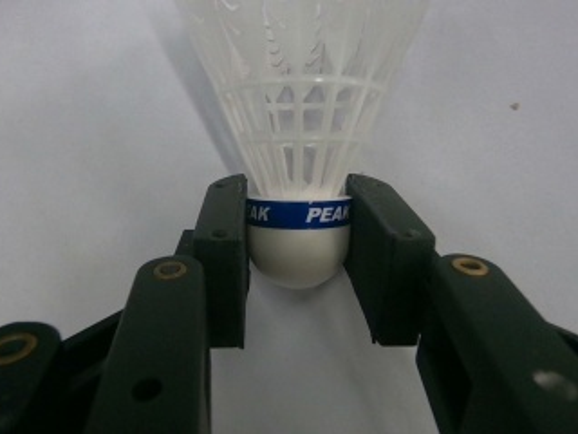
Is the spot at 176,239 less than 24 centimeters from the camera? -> yes
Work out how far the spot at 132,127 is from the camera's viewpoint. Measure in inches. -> 4.6 inches
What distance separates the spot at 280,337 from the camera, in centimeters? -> 10.9 centimeters
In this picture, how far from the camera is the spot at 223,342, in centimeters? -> 7.6 centimeters
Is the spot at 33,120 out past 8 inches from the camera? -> no
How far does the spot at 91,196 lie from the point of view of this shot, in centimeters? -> 11.4 centimeters
